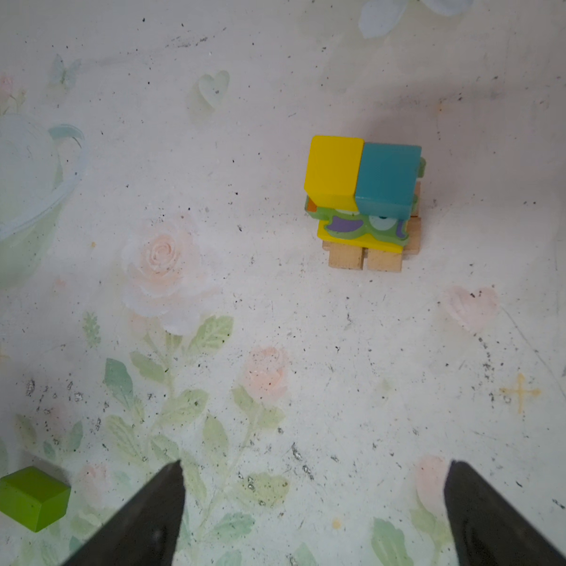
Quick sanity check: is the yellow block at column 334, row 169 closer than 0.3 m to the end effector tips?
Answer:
yes
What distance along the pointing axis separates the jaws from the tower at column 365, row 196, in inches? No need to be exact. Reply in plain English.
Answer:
Only counting the approach direction, the tower at column 365, row 196 is forward of the fingertip plane by 4 in.
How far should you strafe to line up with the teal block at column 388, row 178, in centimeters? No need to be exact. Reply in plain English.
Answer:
The lateral move that lines the hand up with the teal block at column 388, row 178 is 4 cm to the right.
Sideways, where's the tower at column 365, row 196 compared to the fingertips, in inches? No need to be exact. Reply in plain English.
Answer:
I need to move sideways to line up with the tower at column 365, row 196, and the move is 1 in to the right.
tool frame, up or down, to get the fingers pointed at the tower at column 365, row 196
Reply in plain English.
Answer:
In the gripper's own frame, the vertical direction toward the tower at column 365, row 196 is up.
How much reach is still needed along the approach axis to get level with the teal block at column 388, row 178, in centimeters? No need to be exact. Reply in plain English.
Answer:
Along the tool axis, the teal block at column 388, row 178 sits beyond the tool tip by 11 cm.
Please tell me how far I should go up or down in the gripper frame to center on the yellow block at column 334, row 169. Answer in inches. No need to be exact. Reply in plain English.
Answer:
The up/down offset of the yellow block at column 334, row 169 from the tool axis, in the gripper's frame, is 3 in up.
